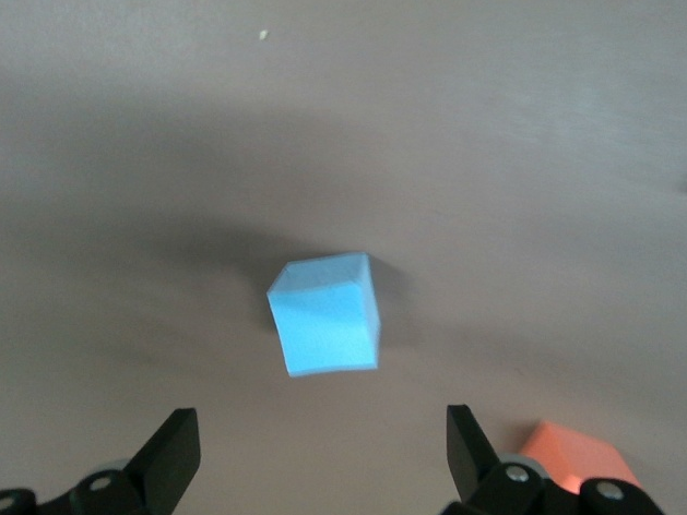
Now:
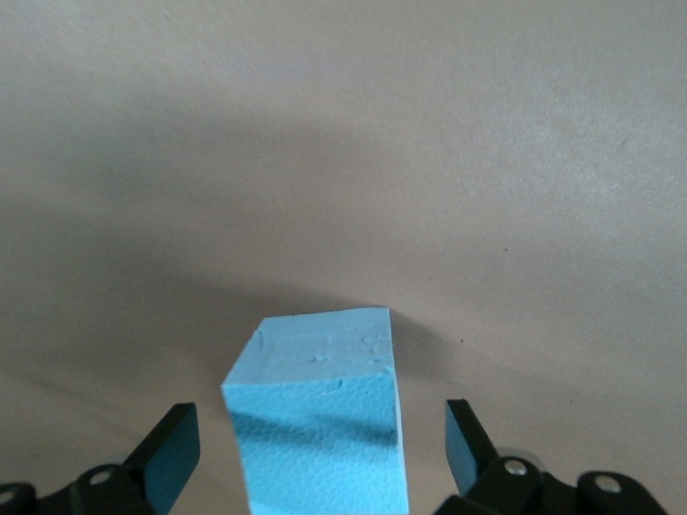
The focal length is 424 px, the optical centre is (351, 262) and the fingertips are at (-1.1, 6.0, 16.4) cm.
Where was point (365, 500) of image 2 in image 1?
[349, 357]
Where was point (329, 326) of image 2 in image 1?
[327, 265]
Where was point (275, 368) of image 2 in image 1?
[296, 283]
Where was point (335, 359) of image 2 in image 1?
[331, 280]
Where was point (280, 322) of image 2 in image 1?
[297, 264]
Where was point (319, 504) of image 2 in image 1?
[324, 361]
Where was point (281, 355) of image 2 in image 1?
[298, 278]
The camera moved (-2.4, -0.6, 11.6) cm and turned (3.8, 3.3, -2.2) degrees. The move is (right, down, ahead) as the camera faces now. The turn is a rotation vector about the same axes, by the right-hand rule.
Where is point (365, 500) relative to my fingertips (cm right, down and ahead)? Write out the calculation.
In image 1: (349, 357)
Lens distortion: small
Without the rotation = (349, 357) rotated by (-3.8, -3.3, 2.2) degrees = (320, 387)
Shift in y = 387 − 500 = -113 px
Pixels from centre = 387 − 262 = 125 px
Depth = (focal length × move down − pixels from centre × move ahead) / shift = (424 × (-0.6) − 125 × 11.6) / (-113) = (-254.4 − 1450) / (-113) = -1704.4 / (-113) = 15.1 cm
Right of the camera = (x − centre x) × depth / focal length = (365 − 351) × 15.1 / 424 = 0.5 cm
Down from the camera = (y − centre y) × depth / focal length = (500 − 262) × 15.1 / 424 = 8.5 cm
Offset = (right, down, depth) − fingertips = (0.5, 8.5, 15.1) − (-1.1, 6.0, 16.4) = (1.6, 2.5, -1.3) cm
Between the fingers? no
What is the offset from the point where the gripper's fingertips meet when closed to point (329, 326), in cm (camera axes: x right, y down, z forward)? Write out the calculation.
In image 1: (327, 265)
Lens distortion: small
Without the rotation = (327, 265) rotated by (-3.8, -3.3, 2.2) degrees = (302, 292)
Shift in y = 292 − 326 = -34 px
Pixels from centre = 292 − 262 = 30 px
Depth = (focal length × move down − pixels from centre × move ahead) / shift = (424 × (-0.6) − 30 × 11.6) / (-34) = (-254.4 − 348) / (-34) = -602.4 / (-34) = 17.7 cm
Right of the camera = (x − centre x) × depth / focal length = (329 − 351) × 17.7 / 424 = -0.9 cm
Down from the camera = (y − centre y) × depth / focal length = (326 − 262) × 17.7 / 424 = 2.7 cm
Offset = (right, down, depth) − fingertips = (-0.9, 2.7, 17.7) − (-1.1, 6.0, 16.4) = (0.2, -3.3, 1.3) cm
Between the fingers? no
